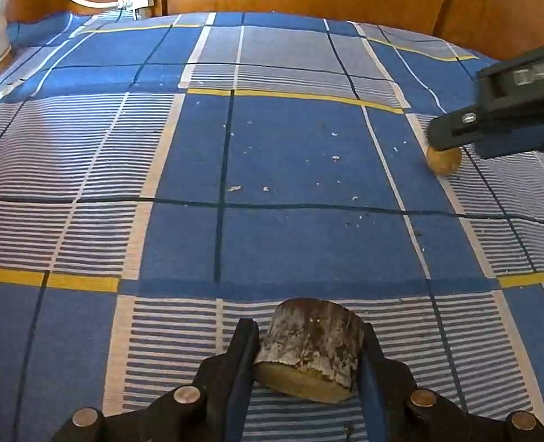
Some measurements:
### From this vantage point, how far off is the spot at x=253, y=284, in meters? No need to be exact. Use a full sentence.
From where the picture was taken, the spot at x=253, y=284 is about 0.14 m away.

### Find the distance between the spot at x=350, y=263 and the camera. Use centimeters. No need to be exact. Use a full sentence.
From the lens, the spot at x=350, y=263 is about 15 cm away.

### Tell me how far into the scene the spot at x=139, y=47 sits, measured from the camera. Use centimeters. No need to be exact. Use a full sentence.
Along the camera's viewing axis, the spot at x=139, y=47 is 28 cm out.

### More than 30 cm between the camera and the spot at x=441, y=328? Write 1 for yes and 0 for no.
0

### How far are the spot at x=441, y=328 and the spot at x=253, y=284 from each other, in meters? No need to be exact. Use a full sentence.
The direct distance between the spot at x=441, y=328 and the spot at x=253, y=284 works out to 0.08 m.

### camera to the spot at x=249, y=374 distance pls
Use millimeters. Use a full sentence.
Seen from the camera, the spot at x=249, y=374 lies at a depth of 95 mm.

